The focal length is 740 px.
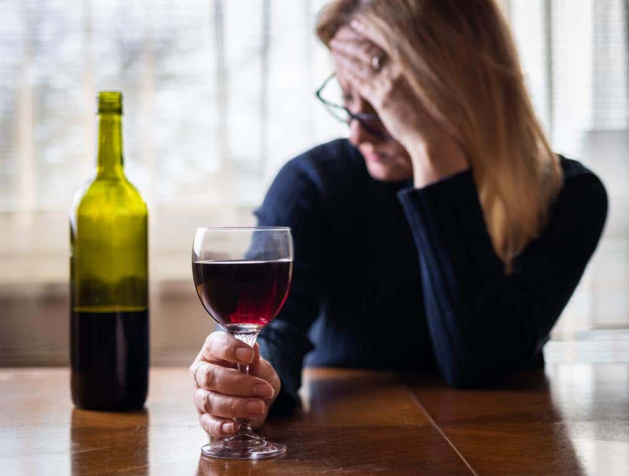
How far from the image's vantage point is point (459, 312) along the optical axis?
1189mm

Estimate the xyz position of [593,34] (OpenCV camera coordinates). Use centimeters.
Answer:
(99, -72, 262)

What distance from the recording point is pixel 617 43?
2.62 meters

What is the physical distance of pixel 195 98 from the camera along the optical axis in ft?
8.20

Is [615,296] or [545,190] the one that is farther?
[615,296]

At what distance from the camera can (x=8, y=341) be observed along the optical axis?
248cm

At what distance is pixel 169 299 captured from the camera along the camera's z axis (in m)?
2.51

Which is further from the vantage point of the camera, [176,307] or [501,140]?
[176,307]

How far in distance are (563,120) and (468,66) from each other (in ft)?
4.49

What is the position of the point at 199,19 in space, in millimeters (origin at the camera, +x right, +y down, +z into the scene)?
(-384, -730, 2477)

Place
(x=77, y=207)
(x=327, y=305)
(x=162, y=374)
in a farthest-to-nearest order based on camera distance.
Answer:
(x=327, y=305) → (x=162, y=374) → (x=77, y=207)

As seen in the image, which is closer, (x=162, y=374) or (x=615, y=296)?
(x=162, y=374)

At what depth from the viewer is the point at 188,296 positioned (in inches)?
98.7

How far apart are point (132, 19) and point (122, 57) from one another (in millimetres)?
130

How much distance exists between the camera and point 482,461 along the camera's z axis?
0.72 meters

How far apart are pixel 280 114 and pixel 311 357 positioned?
120 cm

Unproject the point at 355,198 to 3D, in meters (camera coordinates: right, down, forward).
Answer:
(0.08, -0.08, 1.50)

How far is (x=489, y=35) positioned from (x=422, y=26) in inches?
6.4

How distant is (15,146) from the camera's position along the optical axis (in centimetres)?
249

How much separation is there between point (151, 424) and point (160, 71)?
181 centimetres

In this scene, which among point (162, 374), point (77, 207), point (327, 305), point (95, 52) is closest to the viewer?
point (77, 207)

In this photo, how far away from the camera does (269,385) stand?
2.62 ft

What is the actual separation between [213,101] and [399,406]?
1709mm
